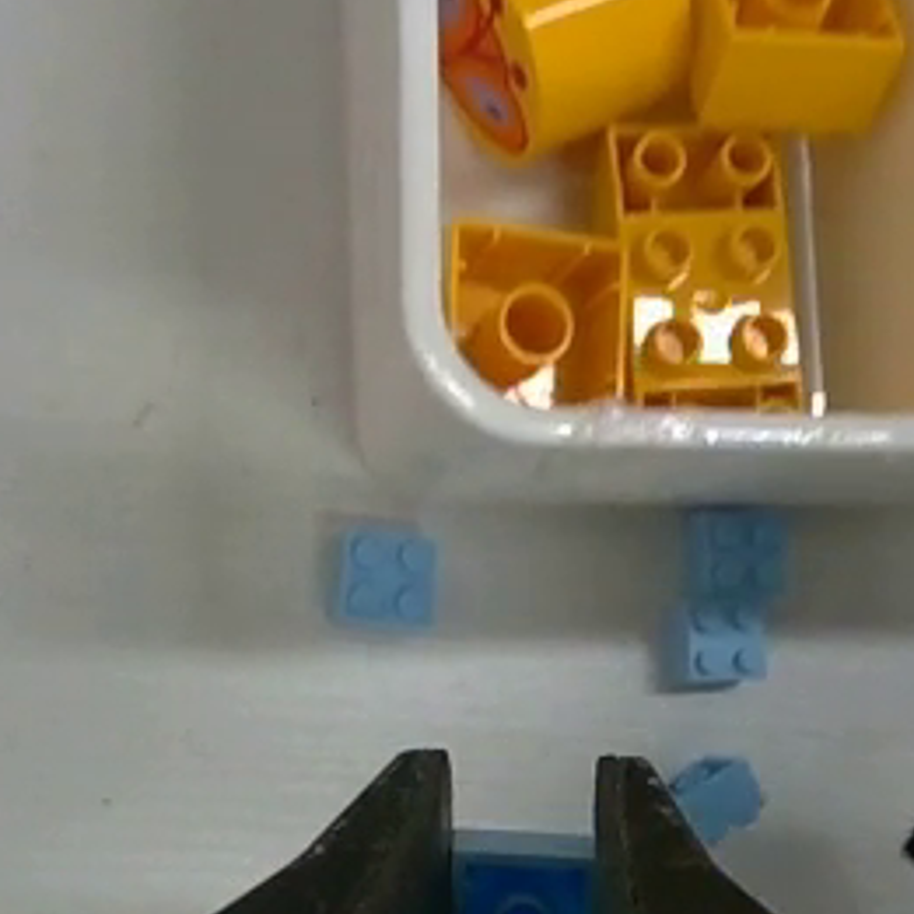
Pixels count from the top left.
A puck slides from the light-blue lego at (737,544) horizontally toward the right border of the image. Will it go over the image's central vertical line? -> No.
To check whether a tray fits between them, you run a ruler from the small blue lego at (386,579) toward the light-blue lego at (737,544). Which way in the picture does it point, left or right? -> Right.
